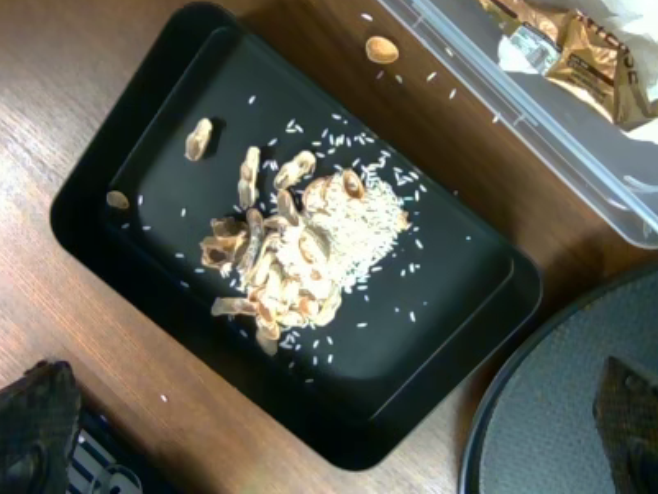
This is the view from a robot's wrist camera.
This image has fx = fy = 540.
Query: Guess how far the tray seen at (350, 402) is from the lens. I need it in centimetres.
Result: 38 cm
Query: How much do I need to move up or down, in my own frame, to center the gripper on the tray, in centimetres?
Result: down: 23 cm
